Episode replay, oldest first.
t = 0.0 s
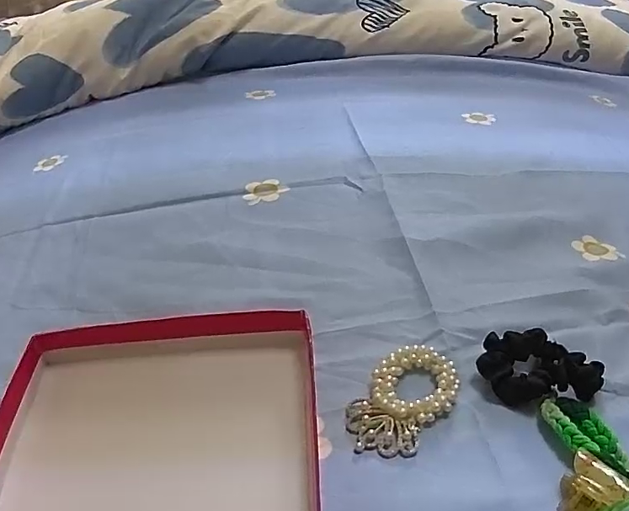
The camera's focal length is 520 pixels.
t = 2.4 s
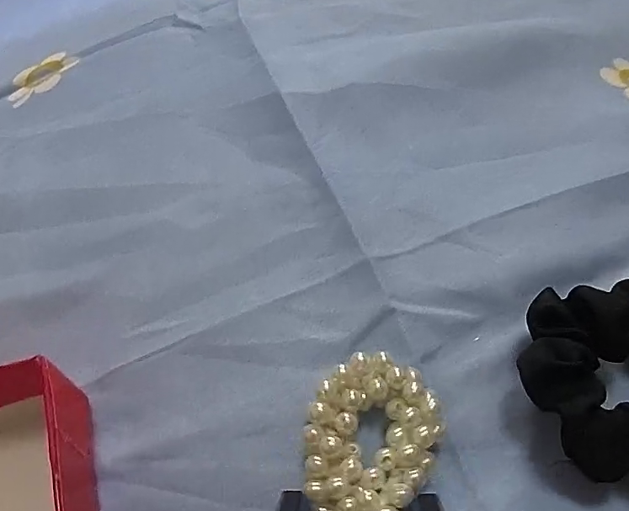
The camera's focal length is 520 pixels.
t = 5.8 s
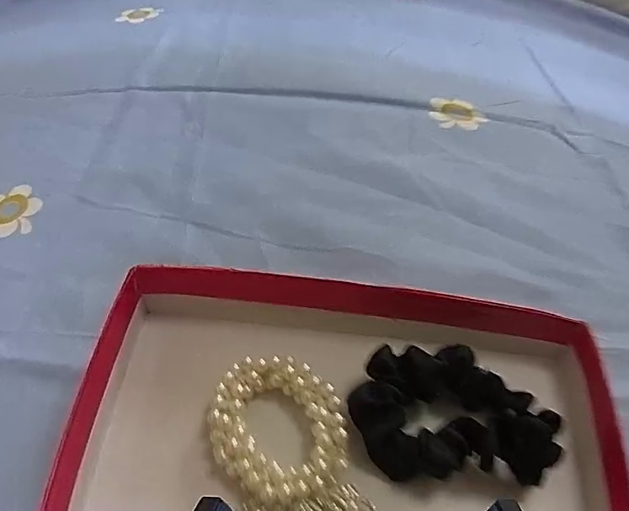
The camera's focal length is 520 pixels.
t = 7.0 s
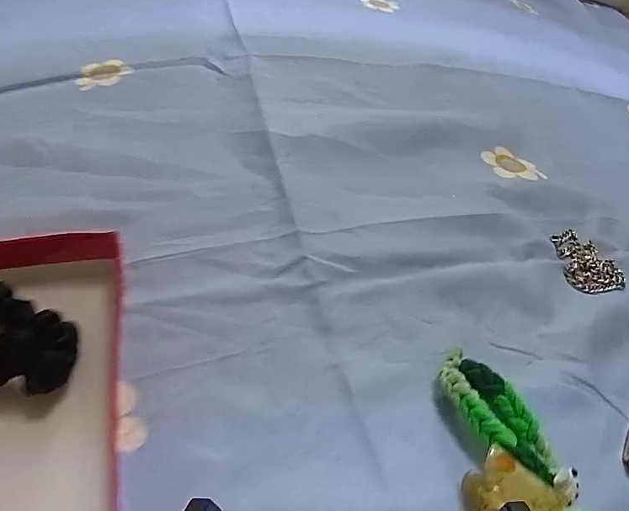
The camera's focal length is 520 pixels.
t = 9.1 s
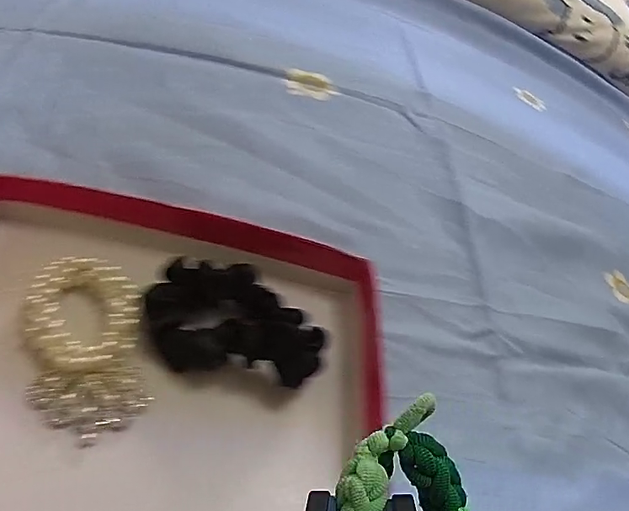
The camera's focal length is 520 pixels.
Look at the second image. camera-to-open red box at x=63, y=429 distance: 11.7 cm
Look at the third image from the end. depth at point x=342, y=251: 27.4 cm
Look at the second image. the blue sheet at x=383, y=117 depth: 20.6 cm
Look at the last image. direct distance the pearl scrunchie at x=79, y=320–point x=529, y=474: 24.7 cm
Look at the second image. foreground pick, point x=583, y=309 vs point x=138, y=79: point x=583, y=309
